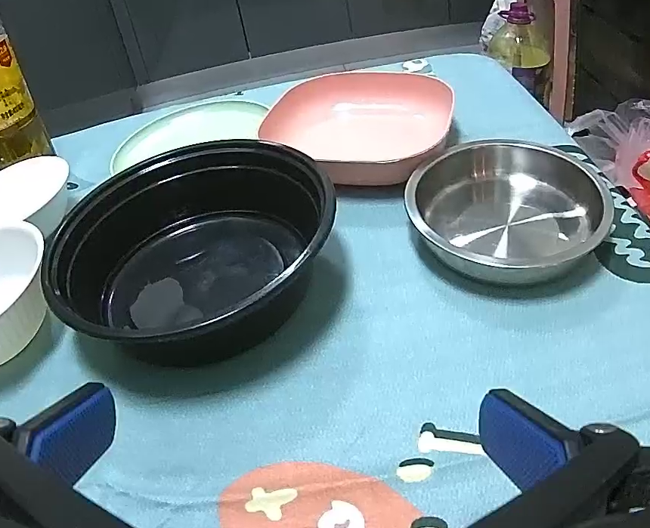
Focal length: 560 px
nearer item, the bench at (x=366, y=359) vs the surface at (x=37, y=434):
the surface at (x=37, y=434)
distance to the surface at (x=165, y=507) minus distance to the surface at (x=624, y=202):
-4.2 inches
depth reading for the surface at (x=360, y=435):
9.6 inches
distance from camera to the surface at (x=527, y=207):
13.4 inches
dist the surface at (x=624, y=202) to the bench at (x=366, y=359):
8.0 inches
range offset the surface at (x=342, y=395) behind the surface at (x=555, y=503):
7.7 inches
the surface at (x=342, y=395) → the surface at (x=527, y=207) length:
6.8 inches
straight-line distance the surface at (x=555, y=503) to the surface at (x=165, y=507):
8.0 inches
